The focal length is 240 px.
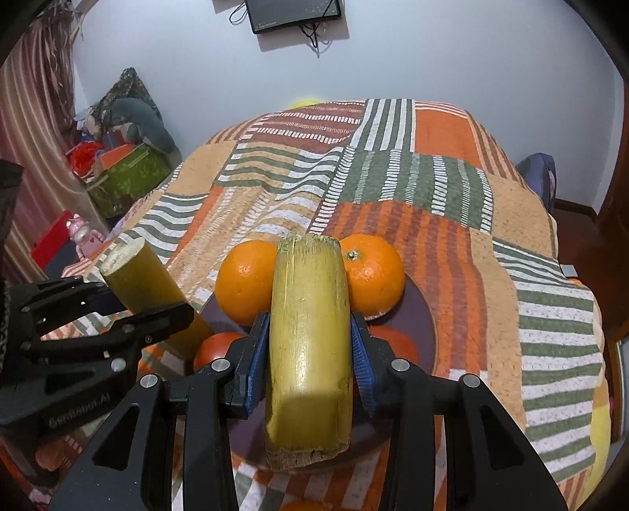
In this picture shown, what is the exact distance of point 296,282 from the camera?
10.9 centimetres

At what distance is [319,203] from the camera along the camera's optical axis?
0.946 feet

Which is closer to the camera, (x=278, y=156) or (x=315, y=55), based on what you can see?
(x=278, y=156)

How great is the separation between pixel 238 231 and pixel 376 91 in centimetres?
102.9

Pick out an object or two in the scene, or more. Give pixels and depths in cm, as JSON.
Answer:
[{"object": "dark round plate", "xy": [427, 334], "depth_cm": 14.4}, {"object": "bed", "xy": [452, 244], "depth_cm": 23.2}]

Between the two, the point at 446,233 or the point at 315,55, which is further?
the point at 315,55

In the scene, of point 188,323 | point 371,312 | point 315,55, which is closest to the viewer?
point 188,323

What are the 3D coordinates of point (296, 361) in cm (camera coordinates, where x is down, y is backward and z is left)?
(3.8, -8.8, 0.4)

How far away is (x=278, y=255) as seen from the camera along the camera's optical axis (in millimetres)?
128

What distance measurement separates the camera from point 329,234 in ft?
0.847

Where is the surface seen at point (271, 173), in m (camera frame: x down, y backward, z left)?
(-0.131, -0.346, 0.055)

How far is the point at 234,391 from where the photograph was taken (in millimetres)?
67

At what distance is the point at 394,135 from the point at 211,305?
36.6cm

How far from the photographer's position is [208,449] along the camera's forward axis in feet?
0.138

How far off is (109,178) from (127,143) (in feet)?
0.839

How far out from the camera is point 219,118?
112.4 centimetres

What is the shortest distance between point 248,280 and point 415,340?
0.396 ft

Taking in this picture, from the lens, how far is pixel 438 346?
14.9 centimetres
